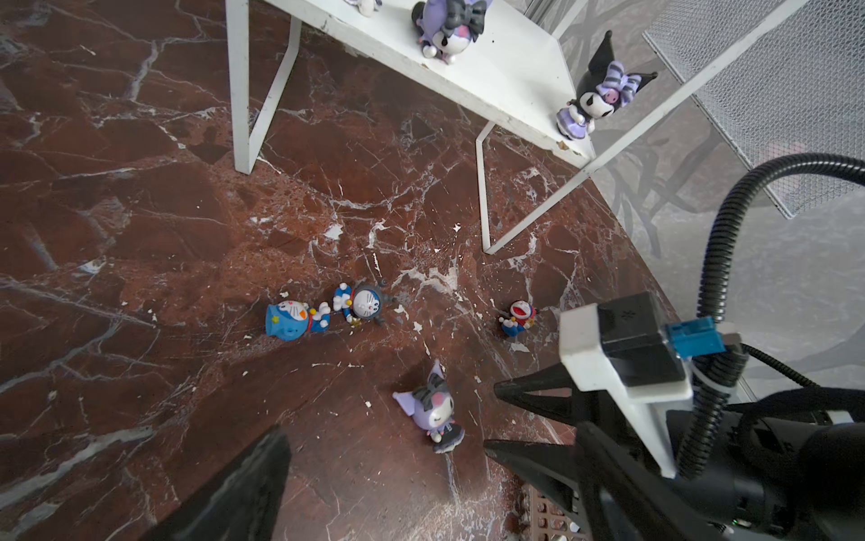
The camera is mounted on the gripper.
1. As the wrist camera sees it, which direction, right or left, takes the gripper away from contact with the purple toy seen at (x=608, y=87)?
left
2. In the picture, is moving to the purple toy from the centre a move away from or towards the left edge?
away from
